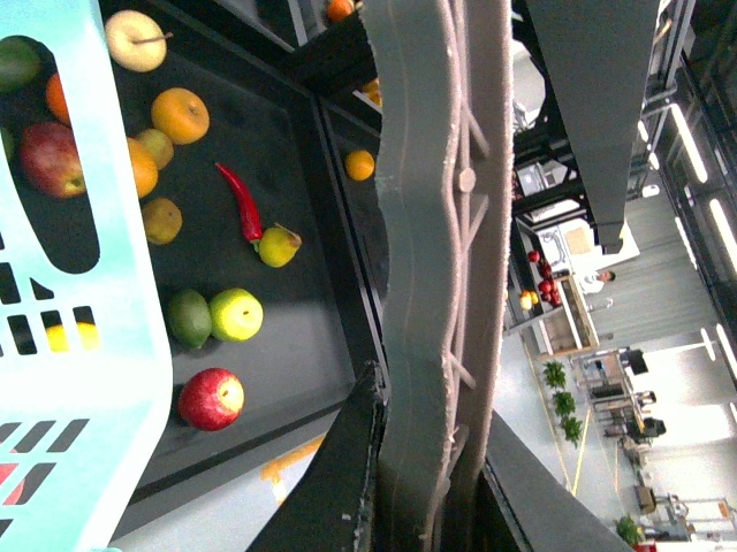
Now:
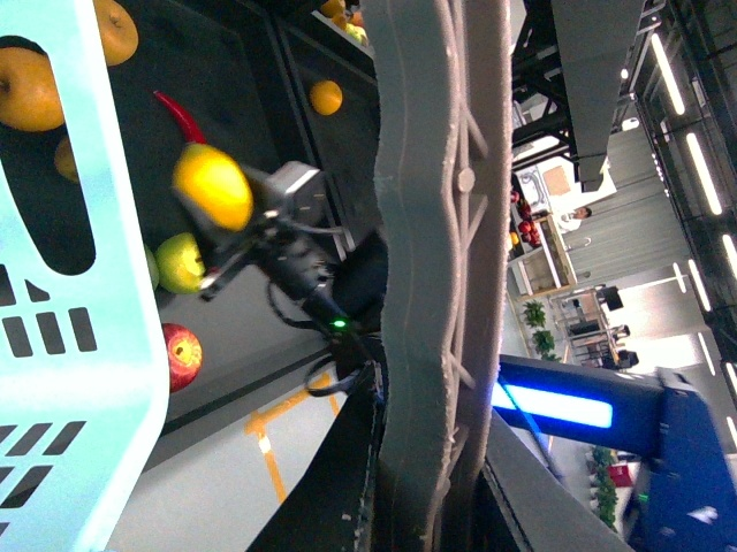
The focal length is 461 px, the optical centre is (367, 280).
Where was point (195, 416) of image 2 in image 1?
[229, 456]
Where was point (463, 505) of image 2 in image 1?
on the gripper
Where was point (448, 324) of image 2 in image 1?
on the gripper
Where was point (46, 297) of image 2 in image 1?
moved
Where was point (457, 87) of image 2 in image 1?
on the gripper
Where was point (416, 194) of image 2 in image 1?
on the gripper
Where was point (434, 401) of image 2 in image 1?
on the gripper
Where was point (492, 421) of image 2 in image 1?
on the gripper
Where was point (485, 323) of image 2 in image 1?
on the gripper
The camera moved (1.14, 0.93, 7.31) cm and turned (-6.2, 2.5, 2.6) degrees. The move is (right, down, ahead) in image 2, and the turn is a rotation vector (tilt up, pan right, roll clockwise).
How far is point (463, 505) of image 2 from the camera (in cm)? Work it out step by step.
Same point in image 1: it moves with the camera, so can't triangulate
Estimated depth ≈ 7.3 cm
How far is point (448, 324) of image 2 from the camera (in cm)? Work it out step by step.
Same point in image 1: it moves with the camera, so can't triangulate
Estimated depth ≈ 6.1 cm
